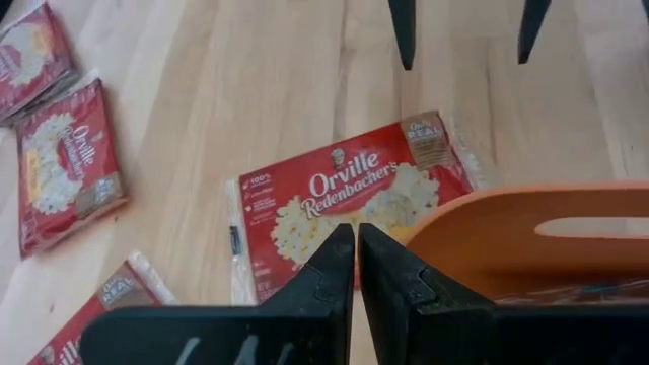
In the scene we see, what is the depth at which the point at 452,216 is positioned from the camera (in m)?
0.110

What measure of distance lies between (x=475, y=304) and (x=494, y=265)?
0.410ft

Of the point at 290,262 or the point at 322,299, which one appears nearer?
the point at 322,299

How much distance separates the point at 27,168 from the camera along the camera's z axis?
1.009ft

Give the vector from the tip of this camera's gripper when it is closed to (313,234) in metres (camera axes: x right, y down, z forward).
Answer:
(-0.019, 0.014, 0.112)

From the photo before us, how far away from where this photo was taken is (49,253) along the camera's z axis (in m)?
0.284

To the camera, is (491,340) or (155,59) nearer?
(491,340)

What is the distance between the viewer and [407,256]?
0.265ft

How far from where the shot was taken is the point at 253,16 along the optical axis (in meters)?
0.335

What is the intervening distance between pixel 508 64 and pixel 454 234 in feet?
0.627

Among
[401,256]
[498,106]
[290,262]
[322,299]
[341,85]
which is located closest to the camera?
[322,299]

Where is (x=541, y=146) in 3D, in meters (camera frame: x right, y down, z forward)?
(0.146, -0.027, 0.222)

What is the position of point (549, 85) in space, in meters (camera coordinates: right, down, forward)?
(0.161, -0.073, 0.236)

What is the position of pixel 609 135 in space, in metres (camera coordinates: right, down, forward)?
(0.187, -0.033, 0.215)

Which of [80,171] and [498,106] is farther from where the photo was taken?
[80,171]

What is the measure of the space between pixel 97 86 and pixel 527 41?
0.377 meters

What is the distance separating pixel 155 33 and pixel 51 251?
0.244 m

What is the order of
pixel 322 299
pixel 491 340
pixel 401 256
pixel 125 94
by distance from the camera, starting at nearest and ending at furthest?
1. pixel 491 340
2. pixel 322 299
3. pixel 401 256
4. pixel 125 94

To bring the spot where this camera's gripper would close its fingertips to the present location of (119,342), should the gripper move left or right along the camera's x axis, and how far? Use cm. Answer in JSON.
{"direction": "left", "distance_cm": 3.3}

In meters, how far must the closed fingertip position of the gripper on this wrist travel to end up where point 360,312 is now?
0.119

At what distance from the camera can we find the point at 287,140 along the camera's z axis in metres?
0.270

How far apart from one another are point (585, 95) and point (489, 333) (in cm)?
26.3

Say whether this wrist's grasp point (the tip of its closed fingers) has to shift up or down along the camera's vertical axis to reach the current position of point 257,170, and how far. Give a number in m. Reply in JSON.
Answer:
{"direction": "up", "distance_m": 0.030}

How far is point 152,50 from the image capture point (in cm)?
35.2

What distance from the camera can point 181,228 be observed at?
0.263 metres

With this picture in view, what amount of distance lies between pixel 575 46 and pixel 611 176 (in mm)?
106

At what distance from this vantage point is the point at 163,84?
329mm
